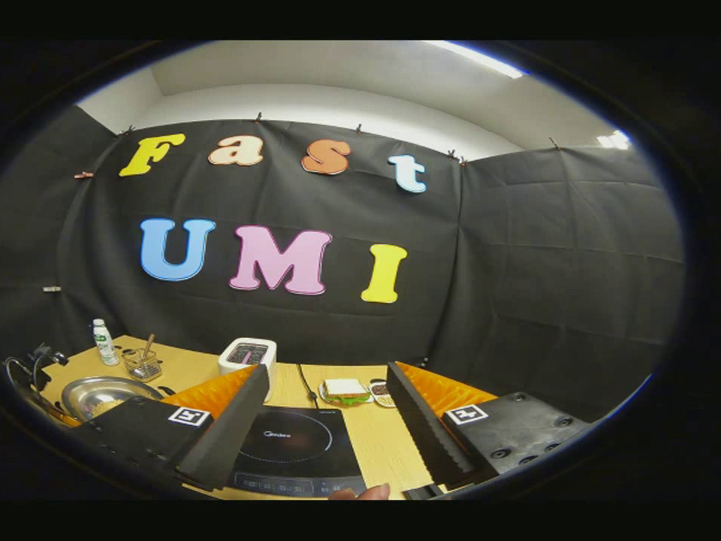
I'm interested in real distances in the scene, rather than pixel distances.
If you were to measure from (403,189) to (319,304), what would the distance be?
650mm

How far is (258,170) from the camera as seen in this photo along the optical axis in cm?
75.2

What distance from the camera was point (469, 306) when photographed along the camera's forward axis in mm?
903

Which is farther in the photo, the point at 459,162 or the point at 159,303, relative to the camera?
the point at 459,162

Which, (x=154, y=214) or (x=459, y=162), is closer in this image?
(x=154, y=214)

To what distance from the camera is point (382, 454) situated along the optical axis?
0.32 metres

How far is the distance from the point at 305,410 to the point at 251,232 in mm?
690

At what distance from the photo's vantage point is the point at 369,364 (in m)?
0.91

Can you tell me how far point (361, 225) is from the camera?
34.26 inches

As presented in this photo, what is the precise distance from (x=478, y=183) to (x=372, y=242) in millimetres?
658

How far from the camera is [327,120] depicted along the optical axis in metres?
0.82

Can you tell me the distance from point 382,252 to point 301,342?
50.9cm

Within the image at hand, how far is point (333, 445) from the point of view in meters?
0.32

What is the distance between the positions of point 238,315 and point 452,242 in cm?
98.5

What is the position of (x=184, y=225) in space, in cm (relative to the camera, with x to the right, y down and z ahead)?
(-68.0, -22.5, 67.6)

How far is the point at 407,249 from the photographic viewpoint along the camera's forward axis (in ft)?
3.05

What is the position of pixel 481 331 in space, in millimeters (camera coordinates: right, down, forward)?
(528, 274, 823)

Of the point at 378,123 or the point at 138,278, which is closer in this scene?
the point at 138,278

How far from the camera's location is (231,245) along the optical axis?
73.8cm

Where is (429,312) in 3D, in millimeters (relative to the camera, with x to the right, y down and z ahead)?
(320, 209, 981)

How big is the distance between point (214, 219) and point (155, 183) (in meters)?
0.42
